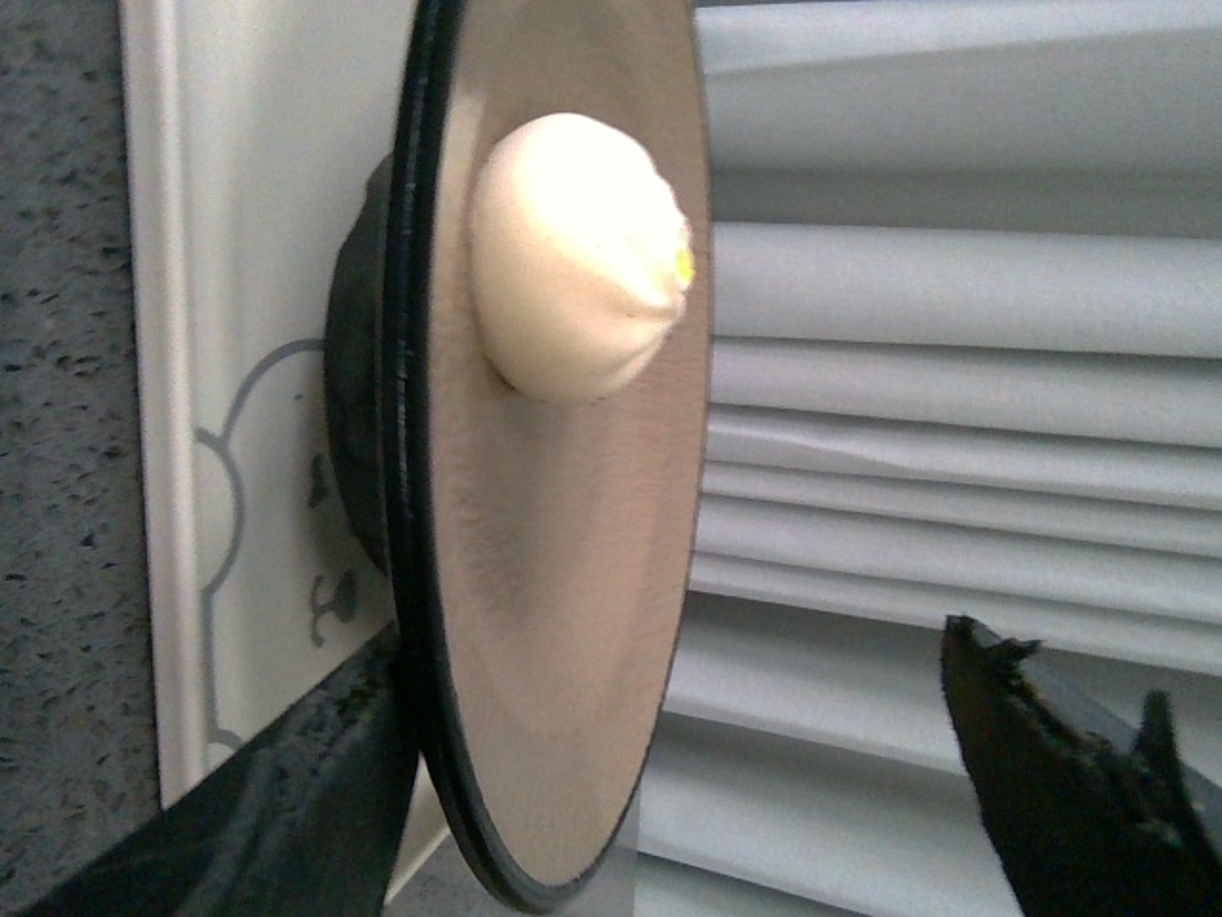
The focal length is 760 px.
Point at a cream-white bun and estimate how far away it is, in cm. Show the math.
Position in the image: (583, 268)
Edge pixels: (575, 114), (587, 401)
Apparent size = √((587 - 575)² + (401 - 114)²) = 287 px
True size ≈ 5.4 cm
Distance = focal length · true size / apparent size = 760 · 5.4 / 287 = 14.3 cm
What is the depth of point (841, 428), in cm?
40.9
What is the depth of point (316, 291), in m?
0.137
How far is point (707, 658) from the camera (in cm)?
47.5
